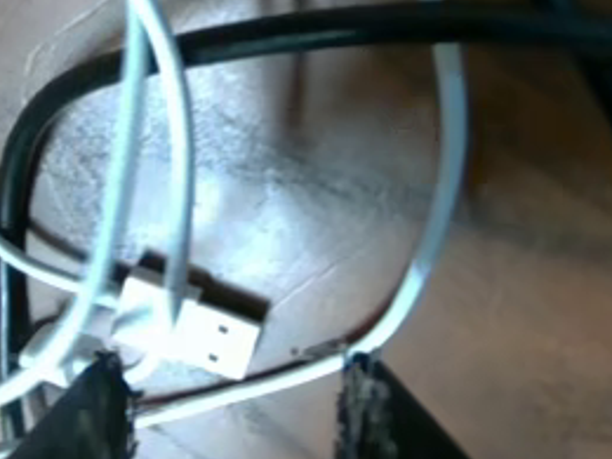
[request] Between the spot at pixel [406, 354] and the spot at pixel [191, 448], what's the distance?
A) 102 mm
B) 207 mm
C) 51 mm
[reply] C
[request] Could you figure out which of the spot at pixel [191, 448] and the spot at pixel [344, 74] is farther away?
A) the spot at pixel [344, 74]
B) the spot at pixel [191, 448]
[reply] B
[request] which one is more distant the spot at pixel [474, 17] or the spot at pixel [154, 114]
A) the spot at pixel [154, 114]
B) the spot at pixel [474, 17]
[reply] A
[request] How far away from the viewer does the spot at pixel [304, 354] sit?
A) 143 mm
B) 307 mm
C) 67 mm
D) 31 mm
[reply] A
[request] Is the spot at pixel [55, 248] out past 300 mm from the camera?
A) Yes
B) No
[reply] B
